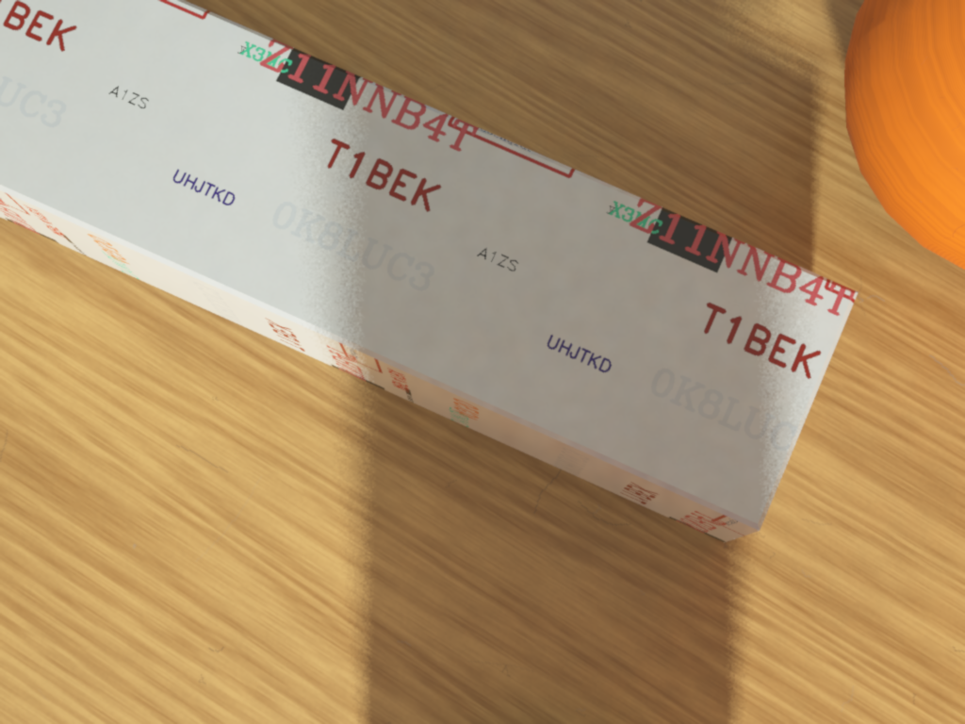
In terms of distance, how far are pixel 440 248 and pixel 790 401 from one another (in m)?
0.063

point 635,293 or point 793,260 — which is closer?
point 635,293

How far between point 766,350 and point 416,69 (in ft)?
0.309

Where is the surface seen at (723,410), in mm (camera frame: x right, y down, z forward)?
(40, 8, 229)

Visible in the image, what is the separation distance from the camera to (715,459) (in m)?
0.227

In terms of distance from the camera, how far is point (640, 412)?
0.228m

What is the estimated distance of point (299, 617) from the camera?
0.256m

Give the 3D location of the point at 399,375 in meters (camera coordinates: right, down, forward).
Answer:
(-0.014, 0.002, 0.237)

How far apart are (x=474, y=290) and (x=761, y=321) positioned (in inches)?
1.90

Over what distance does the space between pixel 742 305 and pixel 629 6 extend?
0.079 meters

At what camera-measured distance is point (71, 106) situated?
23.8cm

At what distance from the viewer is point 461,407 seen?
241mm

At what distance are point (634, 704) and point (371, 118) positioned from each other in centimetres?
11.5

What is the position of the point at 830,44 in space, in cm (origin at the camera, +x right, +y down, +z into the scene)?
(6.9, -6.3, 27.7)

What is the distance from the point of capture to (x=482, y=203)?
0.235m

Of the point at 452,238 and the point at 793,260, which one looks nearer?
the point at 452,238

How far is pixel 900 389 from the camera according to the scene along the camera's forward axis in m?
0.264

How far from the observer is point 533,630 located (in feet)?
0.839

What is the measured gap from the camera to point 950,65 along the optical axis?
21.8 centimetres
